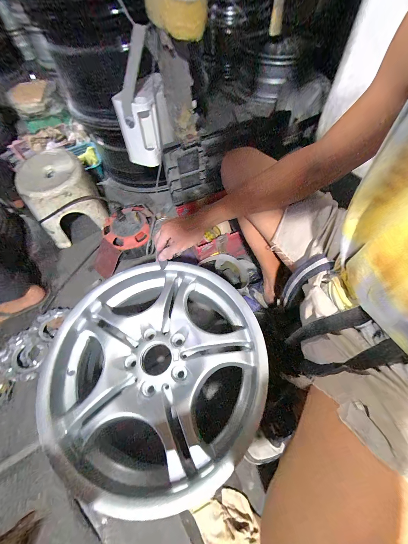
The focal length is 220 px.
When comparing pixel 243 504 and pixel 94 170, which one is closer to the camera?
pixel 243 504

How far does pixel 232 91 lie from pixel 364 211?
73.7cm

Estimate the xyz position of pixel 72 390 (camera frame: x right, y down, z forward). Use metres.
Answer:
(-0.289, 0.261, 0.474)

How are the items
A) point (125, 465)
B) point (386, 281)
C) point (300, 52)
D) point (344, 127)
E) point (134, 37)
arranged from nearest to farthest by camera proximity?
point (386, 281)
point (344, 127)
point (125, 465)
point (134, 37)
point (300, 52)

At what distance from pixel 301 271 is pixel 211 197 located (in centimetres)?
46.3

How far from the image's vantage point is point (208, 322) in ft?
2.30

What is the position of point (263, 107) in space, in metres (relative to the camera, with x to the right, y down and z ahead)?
(0.256, -0.712, 0.934)

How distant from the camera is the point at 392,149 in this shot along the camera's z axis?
0.23 m

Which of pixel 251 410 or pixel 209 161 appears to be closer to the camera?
pixel 251 410

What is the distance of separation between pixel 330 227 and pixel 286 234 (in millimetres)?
84

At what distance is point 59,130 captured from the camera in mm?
1063

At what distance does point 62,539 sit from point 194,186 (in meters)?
0.93

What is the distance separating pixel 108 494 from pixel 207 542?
0.940ft

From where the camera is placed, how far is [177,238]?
1.511 ft

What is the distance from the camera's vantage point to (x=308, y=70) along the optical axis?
2.899ft

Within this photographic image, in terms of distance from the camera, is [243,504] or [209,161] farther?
[209,161]

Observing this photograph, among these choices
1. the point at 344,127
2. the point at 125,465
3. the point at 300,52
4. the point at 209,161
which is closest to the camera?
the point at 344,127

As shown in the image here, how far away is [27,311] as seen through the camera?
2.319ft

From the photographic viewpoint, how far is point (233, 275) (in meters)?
0.74

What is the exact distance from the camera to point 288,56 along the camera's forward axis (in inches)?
31.06

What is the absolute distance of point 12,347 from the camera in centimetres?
62.8

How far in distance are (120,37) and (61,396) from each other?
3.102ft

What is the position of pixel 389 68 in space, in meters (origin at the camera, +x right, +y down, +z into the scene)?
(0.203, -0.223, 0.237)
